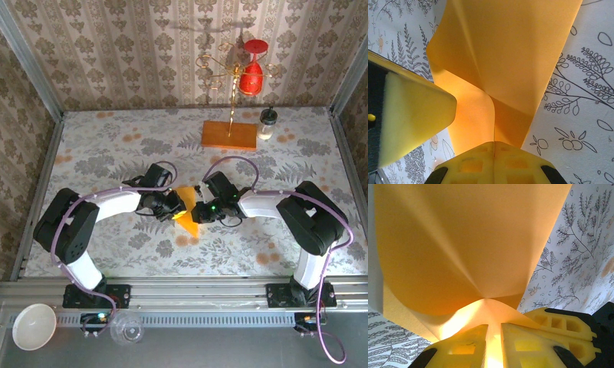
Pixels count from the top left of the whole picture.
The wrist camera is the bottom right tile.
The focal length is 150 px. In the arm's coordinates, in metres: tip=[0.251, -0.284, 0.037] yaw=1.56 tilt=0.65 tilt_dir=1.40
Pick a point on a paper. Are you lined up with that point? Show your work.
Paper: pixel (464, 253)
Going straight down, the gripper lands at: (480, 315)
Error right in the image ≈ -0.005 m
Error up in the image ≈ 0.047 m
Image right, in the arm's axes = (cos(yaw), sin(yaw)) = (cos(1.56), sin(1.56)) = (0.011, 1.000)
Image up, in the arm's axes = (-sin(yaw), cos(yaw)) = (-1.000, 0.011)
Move = error right · image right + error up · image up = -0.005 · (0.011, 1.000) + 0.047 · (-1.000, 0.011) = (-0.047, -0.004) m
Goal = tip + move = (0.251, -0.284) + (-0.047, -0.004) = (0.204, -0.288) m
Length of the move = √((-0.047)² + (-0.004)²) = 0.047 m
Lined up (within 0.02 m)? 0.047 ≥ 0.02, so no
